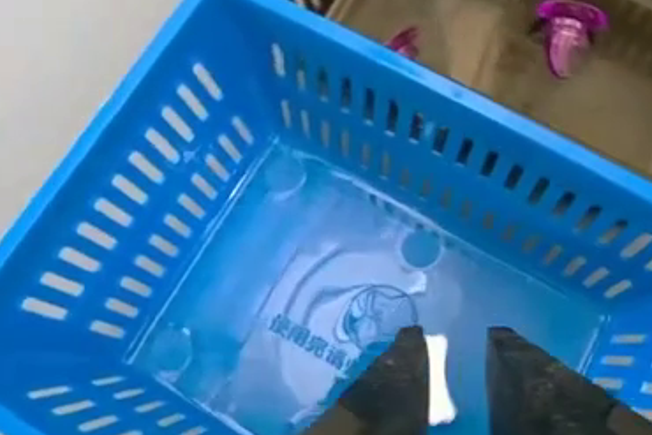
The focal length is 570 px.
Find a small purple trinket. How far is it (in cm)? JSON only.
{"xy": [570, 20], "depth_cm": 19.2}
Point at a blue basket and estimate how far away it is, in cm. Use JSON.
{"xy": [296, 203], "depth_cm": 18.1}
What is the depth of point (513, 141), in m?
0.129
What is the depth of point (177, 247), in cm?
16.9
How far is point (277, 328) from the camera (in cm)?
17.3
